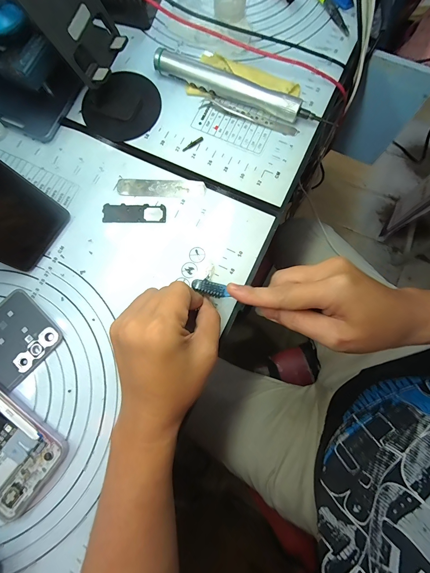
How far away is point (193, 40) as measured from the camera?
0.34m

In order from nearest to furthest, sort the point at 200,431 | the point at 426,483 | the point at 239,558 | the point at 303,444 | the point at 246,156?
the point at 426,483 < the point at 246,156 < the point at 303,444 < the point at 200,431 < the point at 239,558

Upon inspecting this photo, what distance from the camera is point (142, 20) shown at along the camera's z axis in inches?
13.22

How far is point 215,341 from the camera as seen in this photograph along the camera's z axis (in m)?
0.23

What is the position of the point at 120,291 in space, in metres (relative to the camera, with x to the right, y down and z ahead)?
(-0.097, 0.005, 0.285)

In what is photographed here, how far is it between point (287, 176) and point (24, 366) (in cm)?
33.2

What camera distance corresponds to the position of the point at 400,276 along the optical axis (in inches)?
38.35

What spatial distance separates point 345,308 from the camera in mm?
212

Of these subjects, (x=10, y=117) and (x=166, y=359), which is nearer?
(x=166, y=359)

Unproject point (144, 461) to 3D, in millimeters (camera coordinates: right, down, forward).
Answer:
(-52, 127, 201)

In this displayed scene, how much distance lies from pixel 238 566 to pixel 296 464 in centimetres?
40.5

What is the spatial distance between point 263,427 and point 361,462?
183mm

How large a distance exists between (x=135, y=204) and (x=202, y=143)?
10.2cm

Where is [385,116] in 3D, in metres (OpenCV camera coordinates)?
(0.259, -0.259, 0.419)

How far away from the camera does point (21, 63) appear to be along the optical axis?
253 millimetres

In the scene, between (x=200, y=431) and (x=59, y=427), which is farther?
(x=200, y=431)

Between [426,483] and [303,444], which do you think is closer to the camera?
[426,483]

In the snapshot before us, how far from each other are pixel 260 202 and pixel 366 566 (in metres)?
0.33

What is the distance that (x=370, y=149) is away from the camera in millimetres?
483

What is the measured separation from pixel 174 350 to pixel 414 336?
0.20 meters

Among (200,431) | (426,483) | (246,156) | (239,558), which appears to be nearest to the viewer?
(426,483)

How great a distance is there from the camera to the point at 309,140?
310 millimetres

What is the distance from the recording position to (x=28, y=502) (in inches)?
9.50
